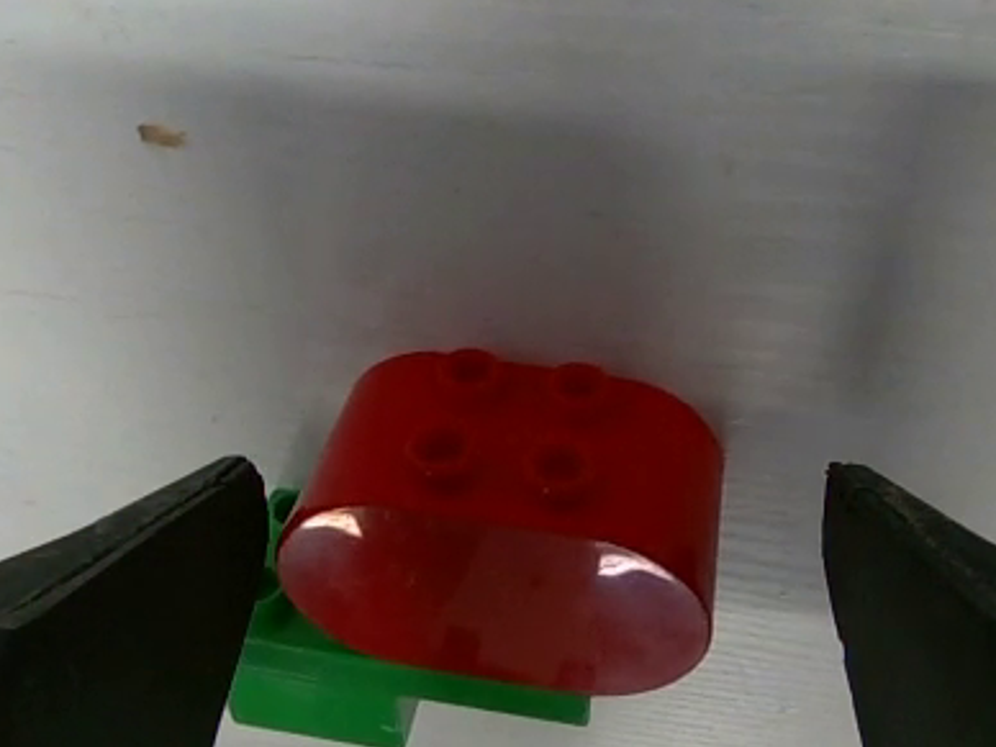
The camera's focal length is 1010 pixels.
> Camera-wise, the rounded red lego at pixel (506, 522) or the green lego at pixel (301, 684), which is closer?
the rounded red lego
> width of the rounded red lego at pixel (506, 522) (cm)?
6 cm
